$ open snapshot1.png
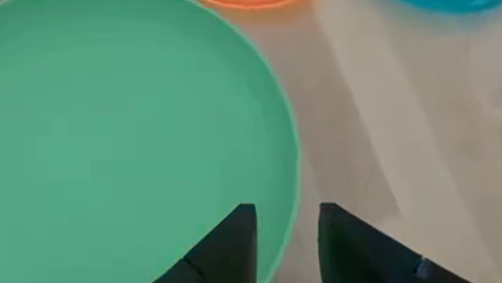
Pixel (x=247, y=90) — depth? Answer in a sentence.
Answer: I'd say 28.9 cm.
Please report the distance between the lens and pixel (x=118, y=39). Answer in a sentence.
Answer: That's 30.2 cm.
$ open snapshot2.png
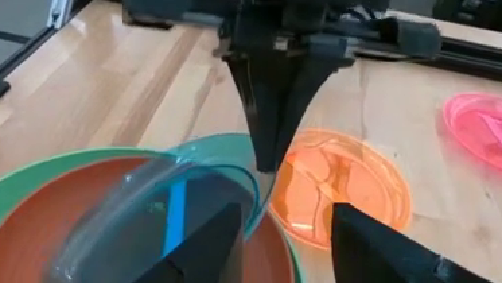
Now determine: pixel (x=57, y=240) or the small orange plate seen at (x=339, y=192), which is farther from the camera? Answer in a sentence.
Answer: The small orange plate seen at (x=339, y=192) is deeper.
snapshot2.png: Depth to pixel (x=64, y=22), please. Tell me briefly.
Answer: Estimated at 60.5 cm.
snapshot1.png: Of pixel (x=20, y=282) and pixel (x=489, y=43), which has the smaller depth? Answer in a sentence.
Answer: Pixel (x=20, y=282) is closest.
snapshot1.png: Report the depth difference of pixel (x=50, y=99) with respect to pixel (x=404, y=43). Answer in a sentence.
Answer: My estimate is -4.8 cm.
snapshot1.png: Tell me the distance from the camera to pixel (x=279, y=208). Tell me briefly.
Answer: 24.9 cm or so.
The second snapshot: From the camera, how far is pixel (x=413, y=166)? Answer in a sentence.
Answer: The depth is 47.8 cm.
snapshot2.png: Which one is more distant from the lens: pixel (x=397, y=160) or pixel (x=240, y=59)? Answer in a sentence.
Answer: I think pixel (x=397, y=160).
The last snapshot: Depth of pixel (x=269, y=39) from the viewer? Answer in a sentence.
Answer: The depth is 23.5 cm.
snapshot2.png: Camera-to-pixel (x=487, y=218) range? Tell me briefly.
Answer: Maybe 43.3 cm.
